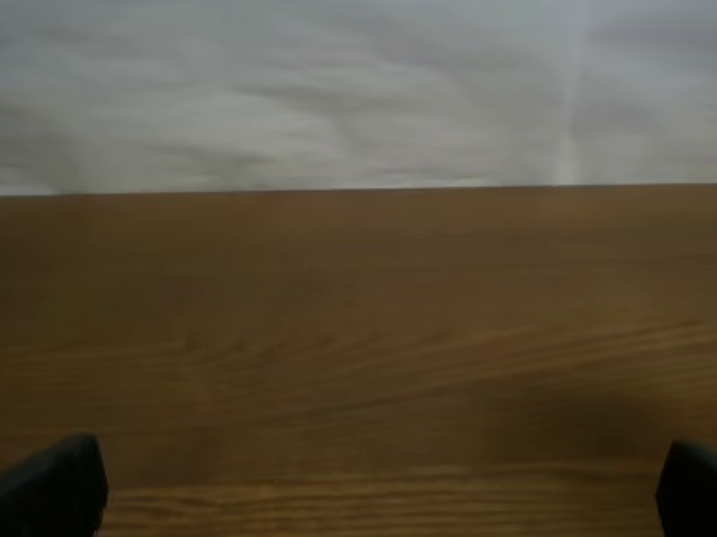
Camera distance of pixel (390,312)?
43.9 cm
Is pixel (205,342) nearer the camera than pixel (495,404), or is it the reverse?
pixel (495,404)
Camera-to-pixel (290,486) range?
30.3 cm
Can you tell how far pixel (212,498) is from the camera?
29.6 cm
What's the camera's distance to pixel (415,303)?
45.1 cm
the depth at pixel (653,150)?
63.8 cm
Between pixel (653,150) and pixel (495,404), what's the distance?
43.7 cm
